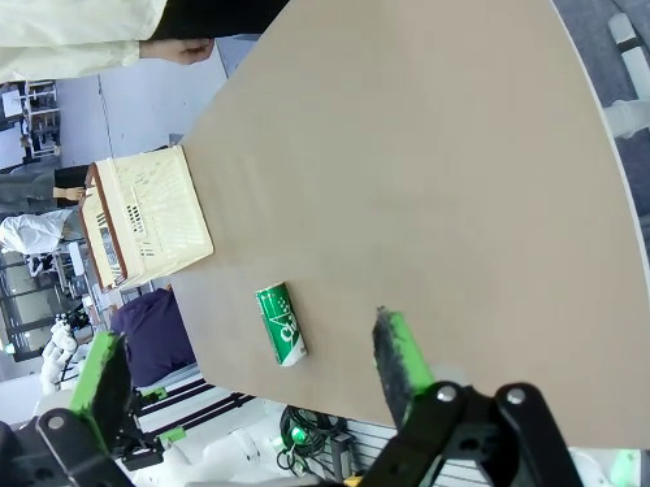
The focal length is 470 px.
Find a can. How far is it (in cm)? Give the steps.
Pixel: (273, 299)
Edge pixels: (266, 330), (297, 320)
Size in the image = √((297 - 266)² + (330 - 320)²) = 33 px
Physical size ≈ 5.3 cm
Distance = focal length · physical size / size in the image = 470 · 5.3 / 33 = 75.5 cm
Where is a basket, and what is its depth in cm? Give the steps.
Pixel: (146, 190)
Edge pixels: (126, 157), (160, 275)
Size in the image = √((160 - 126)² + (275 - 157)²) = 123 px
Physical size ≈ 26.4 cm
Distance = focal length · physical size / size in the image = 470 · 26.4 / 123 = 100.9 cm
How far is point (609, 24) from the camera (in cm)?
93.3
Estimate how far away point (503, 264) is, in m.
0.41
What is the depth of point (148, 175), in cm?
98.3
